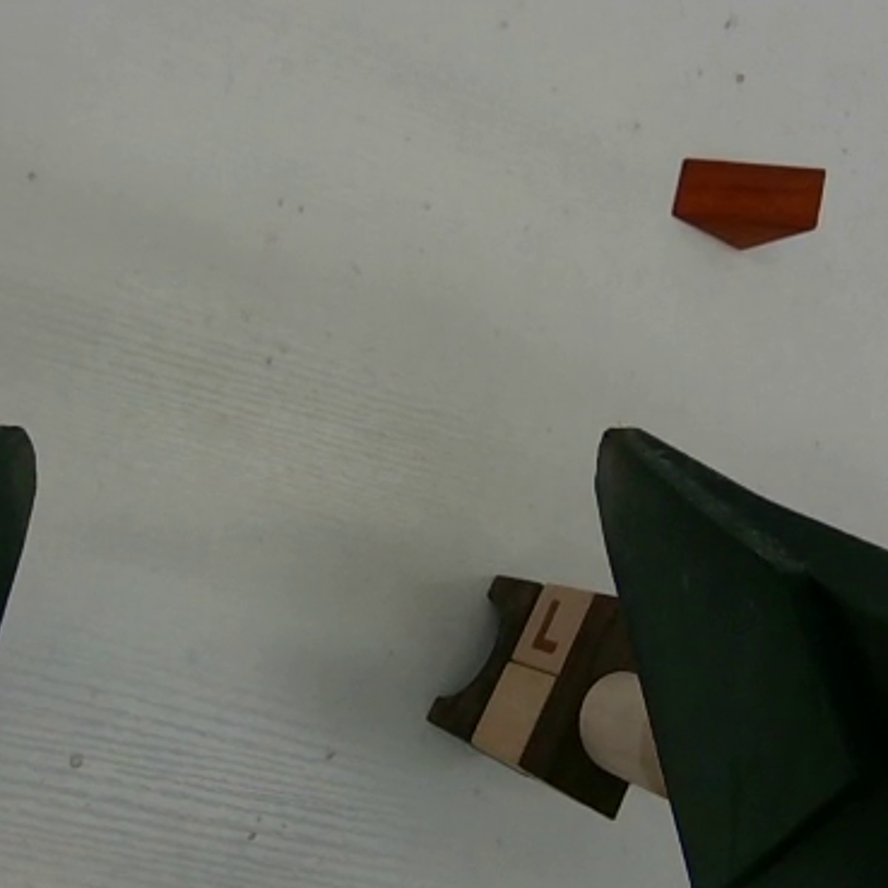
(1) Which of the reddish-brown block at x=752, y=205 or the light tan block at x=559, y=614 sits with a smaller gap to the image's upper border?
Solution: the reddish-brown block
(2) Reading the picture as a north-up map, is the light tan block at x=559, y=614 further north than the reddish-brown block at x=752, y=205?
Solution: no
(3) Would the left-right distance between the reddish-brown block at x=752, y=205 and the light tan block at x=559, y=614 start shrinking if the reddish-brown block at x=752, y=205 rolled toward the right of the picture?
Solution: no
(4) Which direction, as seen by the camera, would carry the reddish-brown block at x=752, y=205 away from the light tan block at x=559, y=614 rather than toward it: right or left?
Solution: right
